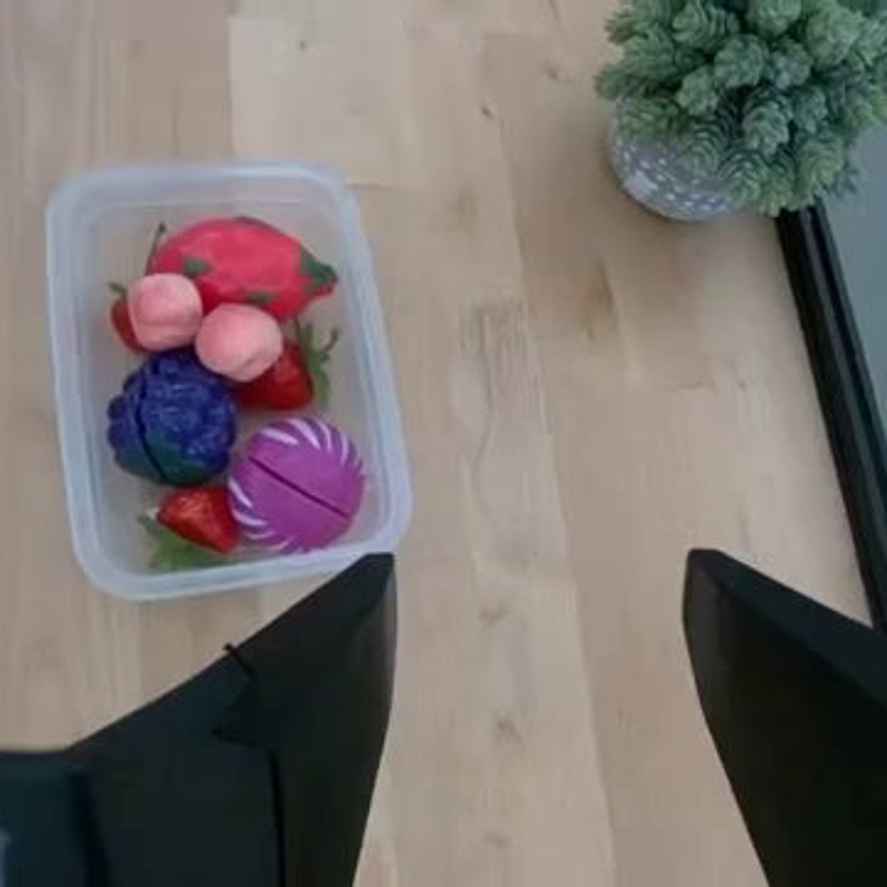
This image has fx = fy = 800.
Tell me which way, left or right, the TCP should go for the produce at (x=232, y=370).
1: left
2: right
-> 1: left
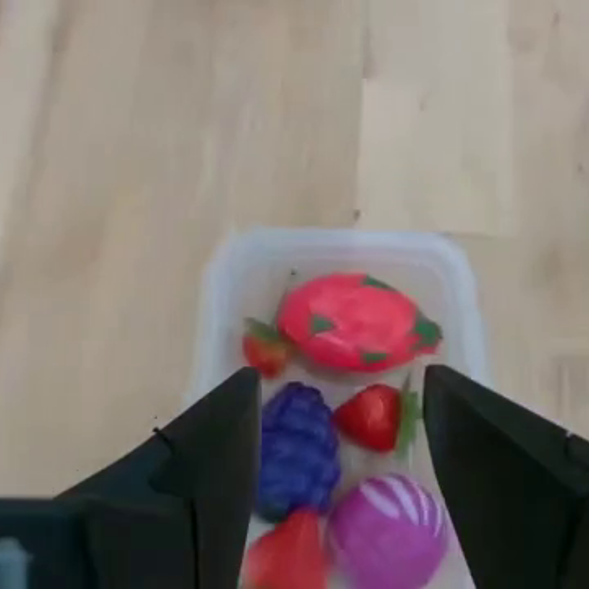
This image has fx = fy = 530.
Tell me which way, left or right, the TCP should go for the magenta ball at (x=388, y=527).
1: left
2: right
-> 2: right
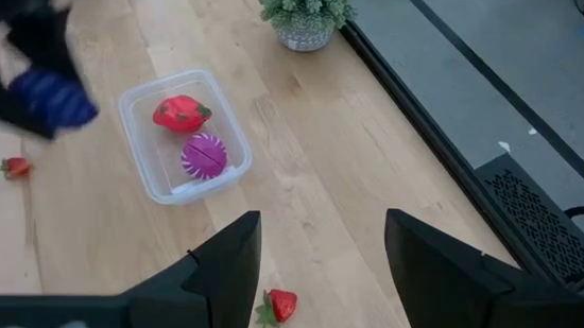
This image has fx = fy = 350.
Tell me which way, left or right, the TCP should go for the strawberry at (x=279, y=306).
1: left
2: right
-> 1: left
